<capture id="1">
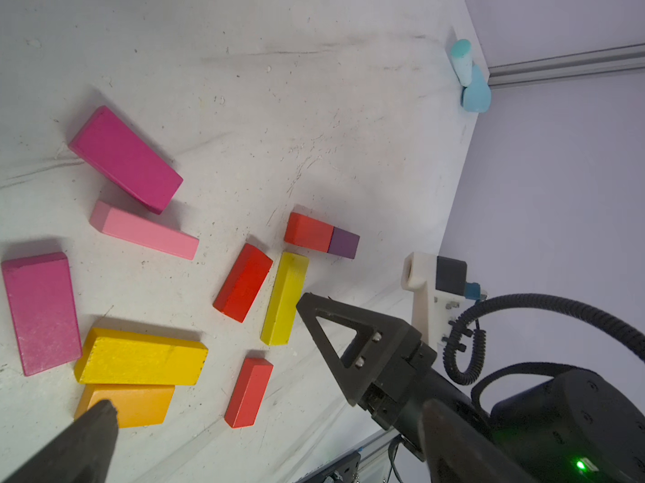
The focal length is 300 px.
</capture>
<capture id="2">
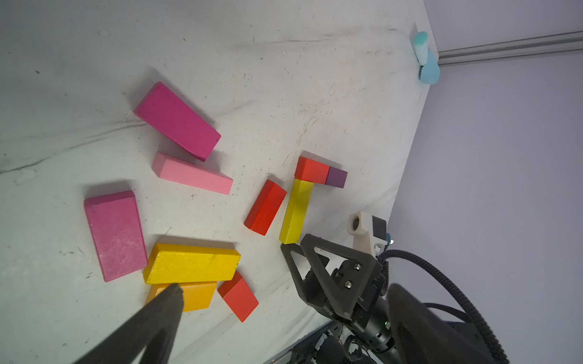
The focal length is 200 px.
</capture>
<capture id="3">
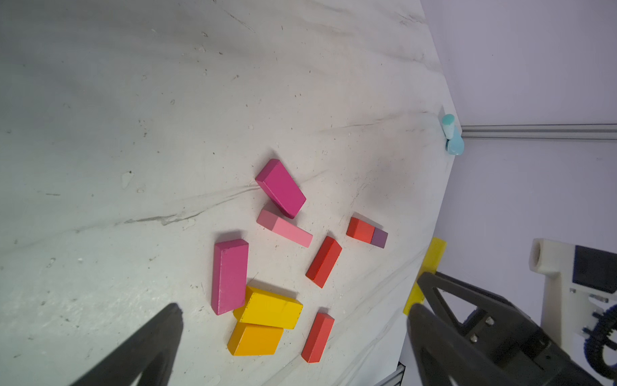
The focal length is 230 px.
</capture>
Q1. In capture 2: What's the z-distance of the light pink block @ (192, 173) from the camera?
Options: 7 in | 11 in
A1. 7 in

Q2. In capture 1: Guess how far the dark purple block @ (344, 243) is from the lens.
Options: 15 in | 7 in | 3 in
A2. 15 in

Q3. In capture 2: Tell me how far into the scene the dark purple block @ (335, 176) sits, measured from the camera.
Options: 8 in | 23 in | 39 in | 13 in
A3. 13 in

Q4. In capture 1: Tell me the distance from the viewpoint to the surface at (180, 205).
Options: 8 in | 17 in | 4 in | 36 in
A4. 8 in

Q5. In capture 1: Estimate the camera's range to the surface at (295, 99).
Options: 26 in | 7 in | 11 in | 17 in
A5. 11 in

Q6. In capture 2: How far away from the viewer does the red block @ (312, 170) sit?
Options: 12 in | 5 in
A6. 12 in

